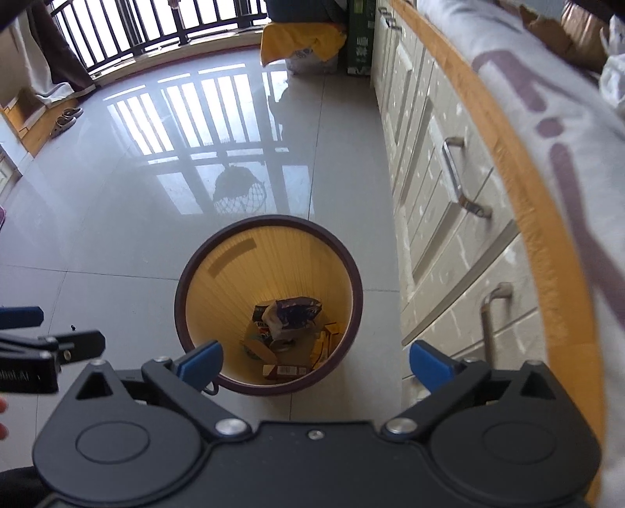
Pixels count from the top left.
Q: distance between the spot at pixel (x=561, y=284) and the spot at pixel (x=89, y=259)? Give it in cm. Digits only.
102.4
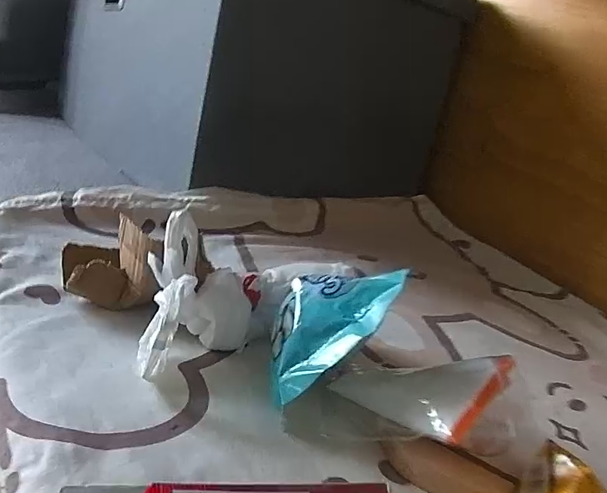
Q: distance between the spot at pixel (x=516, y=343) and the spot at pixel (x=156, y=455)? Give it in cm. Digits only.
36.1
